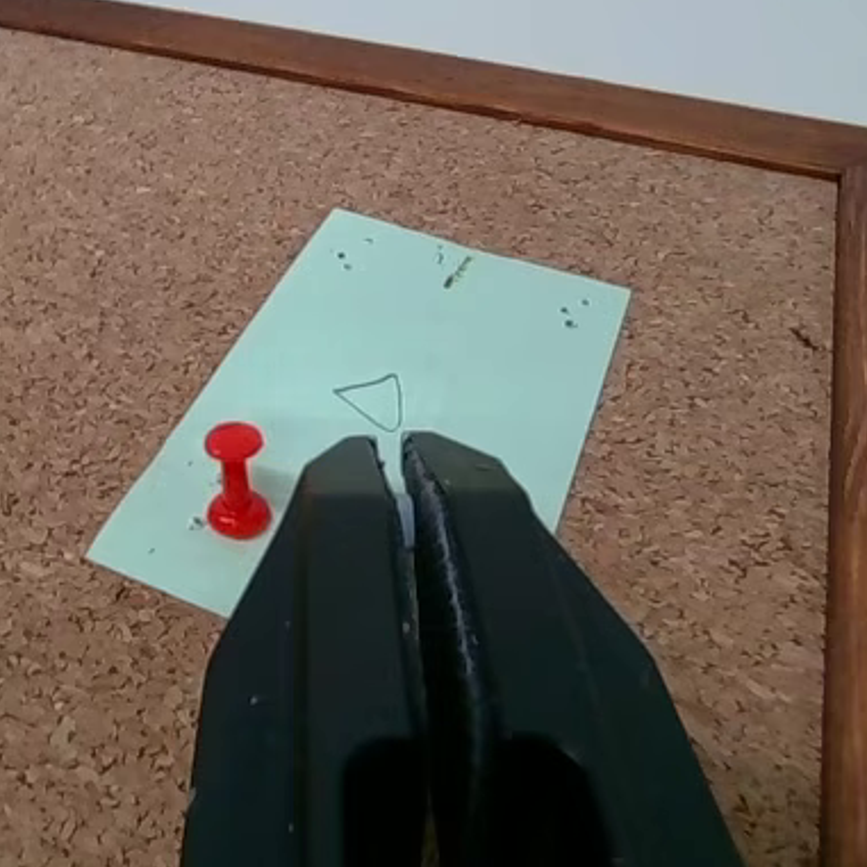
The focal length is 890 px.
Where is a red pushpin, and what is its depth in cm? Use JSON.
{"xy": [237, 481], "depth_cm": 10.5}
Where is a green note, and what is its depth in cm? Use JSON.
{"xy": [469, 351], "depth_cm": 13.0}
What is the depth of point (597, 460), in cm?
11.5
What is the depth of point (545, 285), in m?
0.139
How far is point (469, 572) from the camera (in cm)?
7.2
